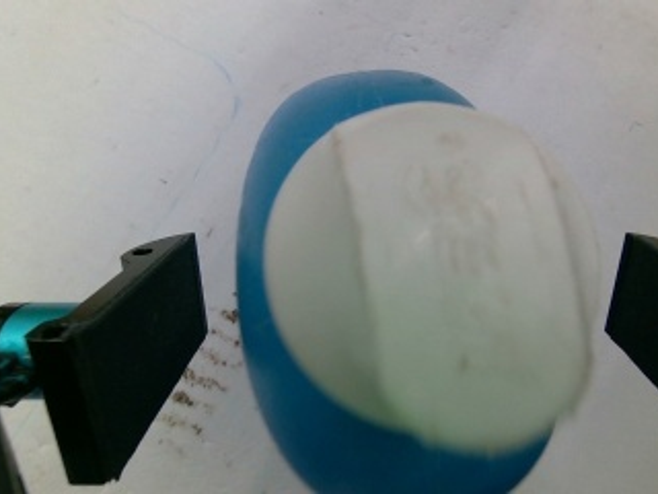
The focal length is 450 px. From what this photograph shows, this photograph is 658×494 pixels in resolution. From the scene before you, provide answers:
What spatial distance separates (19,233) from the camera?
9.53 inches

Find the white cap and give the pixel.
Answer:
(432, 278)

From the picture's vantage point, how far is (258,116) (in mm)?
253

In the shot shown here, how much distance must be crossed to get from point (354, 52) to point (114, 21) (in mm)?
144

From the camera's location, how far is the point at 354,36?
0.264m

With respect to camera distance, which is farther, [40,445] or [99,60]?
[99,60]

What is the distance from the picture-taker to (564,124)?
245 millimetres

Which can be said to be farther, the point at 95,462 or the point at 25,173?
the point at 25,173

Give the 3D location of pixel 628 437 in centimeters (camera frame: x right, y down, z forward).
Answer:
(14.6, 9.3, 20.5)

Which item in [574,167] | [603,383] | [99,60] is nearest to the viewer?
[603,383]

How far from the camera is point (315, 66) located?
10.24 inches

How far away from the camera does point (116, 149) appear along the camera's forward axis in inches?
9.90

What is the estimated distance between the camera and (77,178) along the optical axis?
0.248 metres

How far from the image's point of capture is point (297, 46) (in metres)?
0.264

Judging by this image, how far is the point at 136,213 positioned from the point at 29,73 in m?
0.109

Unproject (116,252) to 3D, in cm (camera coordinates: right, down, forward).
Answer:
(-10.9, 0.3, 23.7)

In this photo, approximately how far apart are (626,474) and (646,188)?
0.491ft

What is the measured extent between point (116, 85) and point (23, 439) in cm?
18.8
